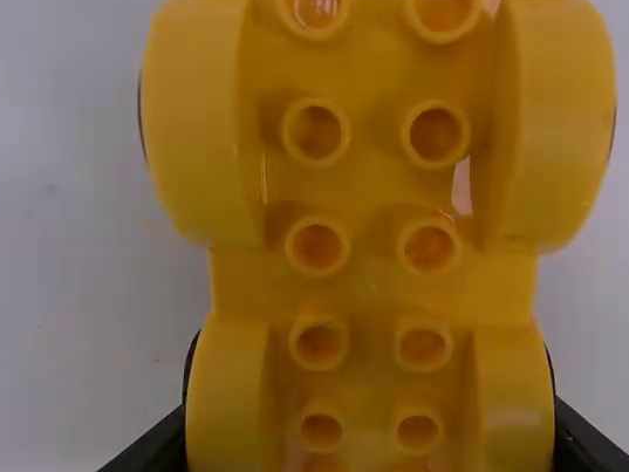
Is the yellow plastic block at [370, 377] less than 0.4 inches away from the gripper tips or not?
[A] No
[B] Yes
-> A
